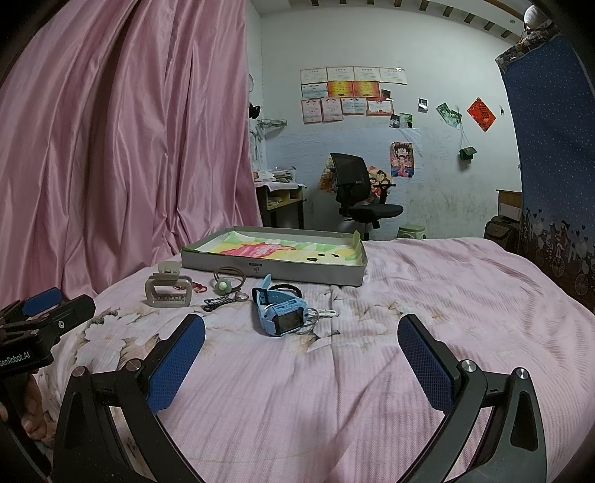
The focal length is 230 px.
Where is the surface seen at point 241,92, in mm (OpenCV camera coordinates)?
(-373, -1024, 1185)

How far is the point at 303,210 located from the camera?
234.9cm

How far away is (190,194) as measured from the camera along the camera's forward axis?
3.302 ft

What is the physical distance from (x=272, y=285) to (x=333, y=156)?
68.95 inches

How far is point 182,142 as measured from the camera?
36.84 inches

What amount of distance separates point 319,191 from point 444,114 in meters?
1.668

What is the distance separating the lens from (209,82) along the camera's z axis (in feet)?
3.229

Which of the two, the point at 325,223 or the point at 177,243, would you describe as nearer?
the point at 177,243

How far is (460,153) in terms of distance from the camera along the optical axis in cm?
180.2

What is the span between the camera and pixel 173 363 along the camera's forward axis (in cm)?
7.3

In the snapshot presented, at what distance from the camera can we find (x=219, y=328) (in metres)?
0.223

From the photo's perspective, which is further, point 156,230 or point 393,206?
point 393,206

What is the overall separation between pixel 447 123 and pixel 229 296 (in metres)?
2.619

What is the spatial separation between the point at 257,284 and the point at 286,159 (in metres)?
2.135

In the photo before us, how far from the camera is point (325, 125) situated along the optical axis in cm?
207.5

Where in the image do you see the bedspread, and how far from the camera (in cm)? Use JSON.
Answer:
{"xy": [372, 390], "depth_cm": 14.5}

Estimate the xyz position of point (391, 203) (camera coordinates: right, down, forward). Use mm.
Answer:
(935, -476, 2140)

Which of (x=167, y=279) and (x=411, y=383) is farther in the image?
(x=167, y=279)
